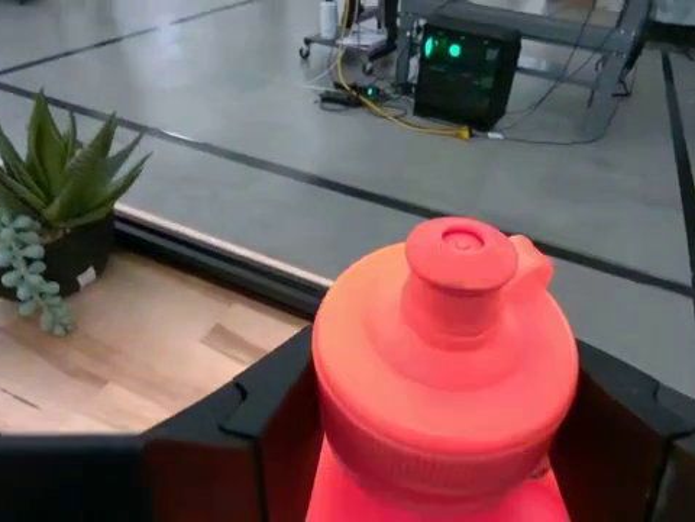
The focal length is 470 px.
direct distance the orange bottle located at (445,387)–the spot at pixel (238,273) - 290 millimetres
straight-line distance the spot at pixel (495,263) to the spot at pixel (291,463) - 46 millimetres
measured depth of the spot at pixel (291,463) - 77 millimetres
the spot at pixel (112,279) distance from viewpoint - 359 millimetres
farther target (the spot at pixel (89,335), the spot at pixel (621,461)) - the spot at pixel (89,335)
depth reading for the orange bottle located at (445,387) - 71 millimetres
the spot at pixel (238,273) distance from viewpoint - 346 millimetres
